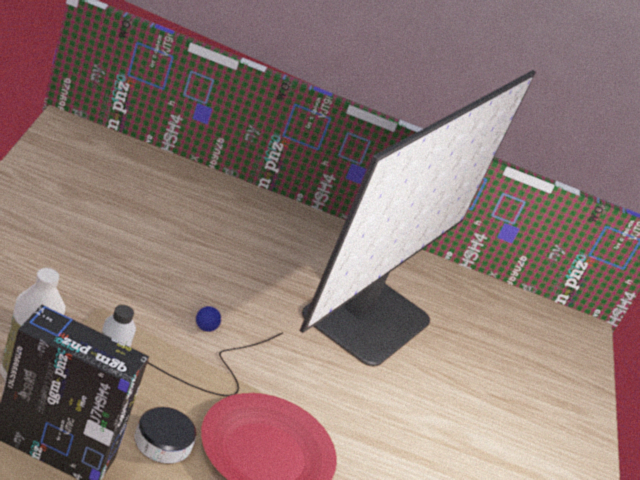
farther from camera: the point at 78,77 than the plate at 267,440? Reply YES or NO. YES
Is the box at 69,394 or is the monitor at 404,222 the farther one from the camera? The monitor
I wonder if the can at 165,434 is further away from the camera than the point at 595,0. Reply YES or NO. NO
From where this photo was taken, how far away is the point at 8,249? Approx. 1.94 meters
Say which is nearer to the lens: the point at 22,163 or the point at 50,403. The point at 50,403
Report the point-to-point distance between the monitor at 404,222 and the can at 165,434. Approx. 0.54 meters
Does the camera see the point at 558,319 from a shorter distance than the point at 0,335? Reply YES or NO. NO
